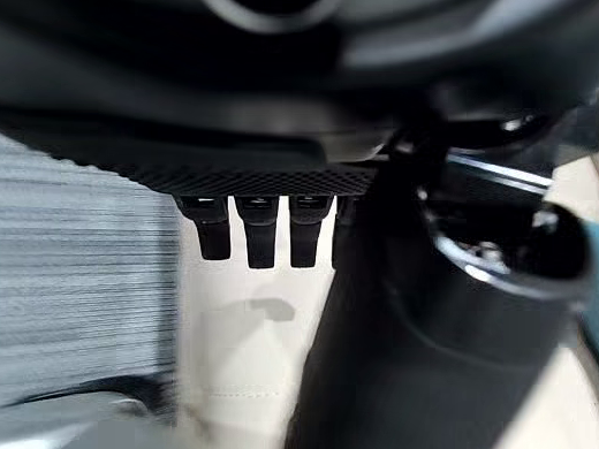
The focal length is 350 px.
At what distance from the camera does the spot at pixel <20, 130> appear? Answer in a sentence.
Relative to the camera, the spot at pixel <20, 130> sits at a depth of 5.9cm.
Is the spot at pixel <568, 348> or the spot at pixel <527, 81> the nearer one? Answer in a sentence.
In this photo, of the spot at pixel <568, 348> and the spot at pixel <527, 81>, the one closer to the camera is the spot at pixel <527, 81>.
What distance is the spot at pixel <372, 159> from the camera at? Answer in a sentence.
The spot at pixel <372, 159> is at a depth of 7.2cm.
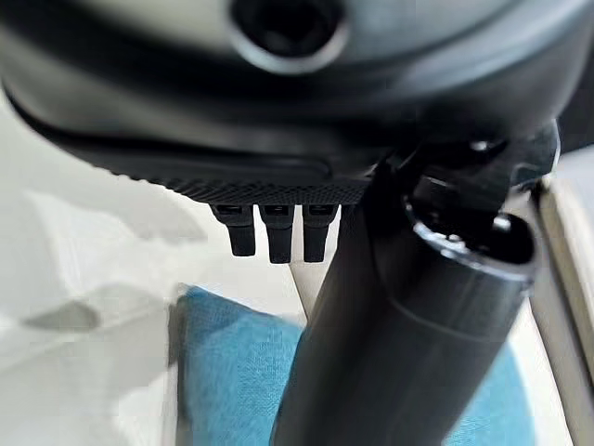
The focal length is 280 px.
At what distance from the camera does the spot at pixel <119, 394> appear? Answer in a sentence.
Relative to the camera, the spot at pixel <119, 394> sits at a depth of 23.9cm.
Is the spot at pixel <109, 384> or the spot at pixel <350, 288> the nearer one? Answer in a sentence.
In this photo, of the spot at pixel <109, 384> and the spot at pixel <350, 288>, the one closer to the camera is the spot at pixel <350, 288>.
What distance is the spot at pixel <131, 155> from the camera at? Answer in a sentence.
The spot at pixel <131, 155> is at a depth of 6.3cm.
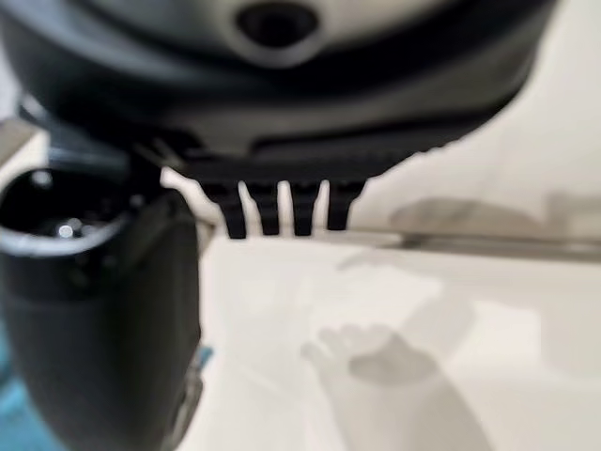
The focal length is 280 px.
At what distance from the camera does the spot at pixel <347, 128> appear? Answer in a sentence.
Relative to the camera, the spot at pixel <347, 128> sits at a depth of 6.2cm.
Is the spot at pixel <318, 38> or the spot at pixel <136, 241> the nearer one? Answer in a sentence.
In this photo, of the spot at pixel <318, 38> and the spot at pixel <136, 241>, the one closer to the camera is the spot at pixel <318, 38>.
What distance is the spot at pixel <379, 396> from the camera at? Answer in a sentence.
The spot at pixel <379, 396> is at a depth of 24.2cm.
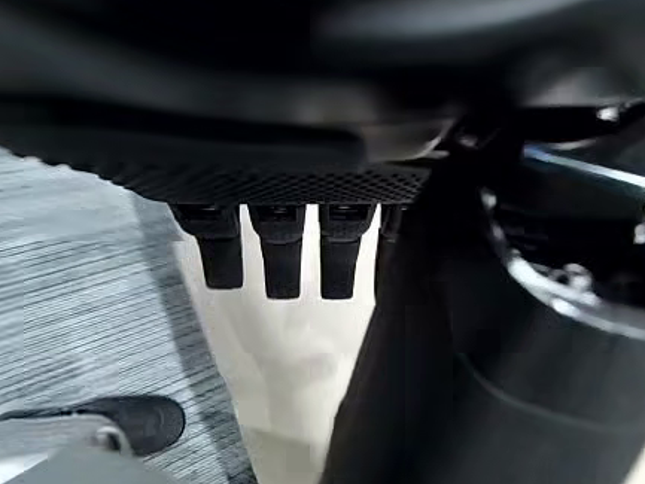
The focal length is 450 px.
At what distance from the camera does the spot at pixel <493, 449> appear? Answer in a sentence.
Relative to the camera, the spot at pixel <493, 449> sits at a depth of 6.2cm.
Is the spot at pixel <599, 26> or the spot at pixel <398, 203> the nearer one? Answer in a sentence.
In this photo, of the spot at pixel <599, 26> and the spot at pixel <398, 203>, the one closer to the camera is the spot at pixel <599, 26>.
What distance is the spot at pixel <106, 137> from the camera at? Answer in a sentence.
The spot at pixel <106, 137> is at a depth of 6.6cm.
